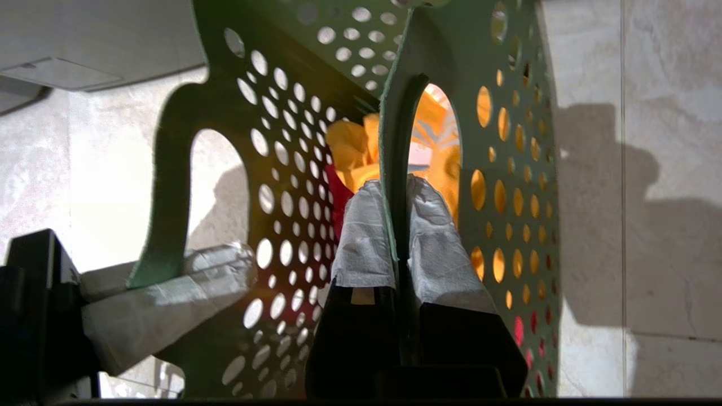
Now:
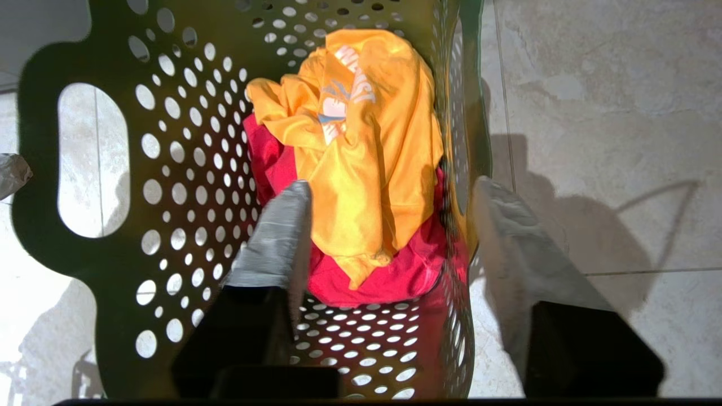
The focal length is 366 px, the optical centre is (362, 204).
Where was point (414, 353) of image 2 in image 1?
out of view
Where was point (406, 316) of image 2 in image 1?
hidden
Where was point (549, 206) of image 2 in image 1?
[669, 252]
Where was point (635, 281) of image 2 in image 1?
out of view
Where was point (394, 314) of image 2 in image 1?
hidden
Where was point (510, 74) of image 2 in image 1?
[633, 87]
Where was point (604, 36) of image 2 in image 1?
out of view
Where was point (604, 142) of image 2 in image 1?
out of view
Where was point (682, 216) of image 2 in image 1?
out of view
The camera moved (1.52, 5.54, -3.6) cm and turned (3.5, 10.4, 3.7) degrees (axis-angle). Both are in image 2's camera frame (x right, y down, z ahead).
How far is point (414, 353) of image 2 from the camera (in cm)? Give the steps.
Same point in image 1: out of view, so can't triangulate
Estimated depth ~ 32.8 cm
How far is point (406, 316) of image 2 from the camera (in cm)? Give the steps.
Same point in image 1: hidden, so can't triangulate
Estimated depth ~ 43.5 cm
